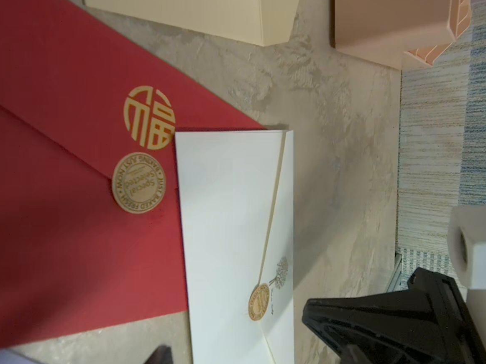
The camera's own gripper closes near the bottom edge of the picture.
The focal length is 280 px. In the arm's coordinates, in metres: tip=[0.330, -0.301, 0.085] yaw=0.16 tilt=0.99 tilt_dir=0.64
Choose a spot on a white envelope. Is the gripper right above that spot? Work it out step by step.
White envelope: pixel (235, 167)
Going straight down, the gripper lands at: (152, 309)
Offset right in the picture: about 0.056 m
Offset up in the picture: about 0.064 m
Picture right, in the arm's axes = (cos(yaw), sin(yaw)) = (cos(0.16), sin(0.16)) = (0.987, 0.159)
Picture up, in the arm's axes = (-sin(yaw), cos(yaw)) = (-0.159, 0.987)
Move = offset right * picture right + offset up * picture up = 0.056 * (0.987, 0.159) + 0.064 * (-0.159, 0.987) = (0.045, 0.072) m
Goal = tip + move = (0.330, -0.301) + (0.045, 0.072) = (0.375, -0.229) m
Length of the move = sqrt(0.045^2 + 0.072^2) = 0.085 m
Lined up (within 0.02 m)? 0.085 >= 0.02, so no
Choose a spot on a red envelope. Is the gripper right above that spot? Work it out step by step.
Red envelope: pixel (12, 256)
Going straight down, the gripper lands at: (152, 309)
Offset right in the picture: about -0.049 m
Offset up in the picture: about 0.034 m
Picture right, in the arm's axes = (cos(yaw), sin(yaw)) = (cos(0.16), sin(0.16)) = (0.987, 0.159)
Picture up, in the arm's axes = (-sin(yaw), cos(yaw)) = (-0.159, 0.987)
Move = offset right * picture right + offset up * picture up = -0.049 * (0.987, 0.159) + 0.034 * (-0.159, 0.987) = (-0.054, 0.026) m
Goal = tip + move = (0.330, -0.301) + (-0.054, 0.026) = (0.276, -0.275) m
Length of the move = sqrt((-0.054)^2 + 0.026^2) = 0.060 m
Lined up (within 0.02 m)? 0.060 >= 0.02, so no
